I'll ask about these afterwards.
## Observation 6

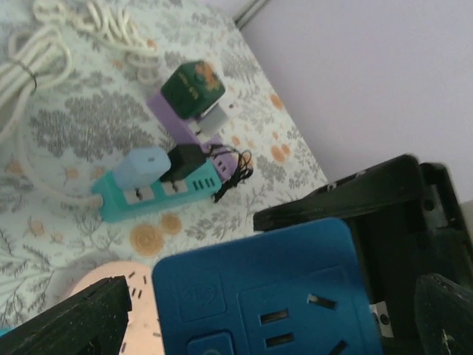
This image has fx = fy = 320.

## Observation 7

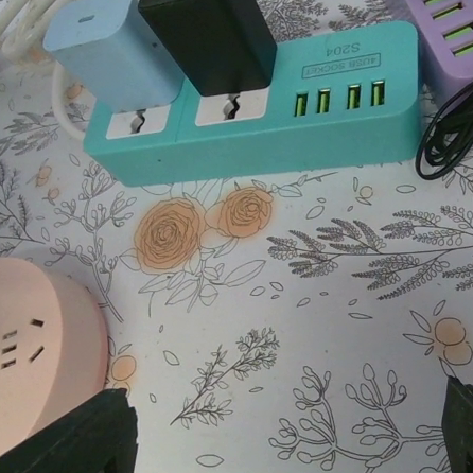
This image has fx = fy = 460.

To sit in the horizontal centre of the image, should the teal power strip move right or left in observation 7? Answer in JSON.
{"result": "left"}
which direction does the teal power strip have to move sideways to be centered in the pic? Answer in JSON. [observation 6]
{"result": "right"}
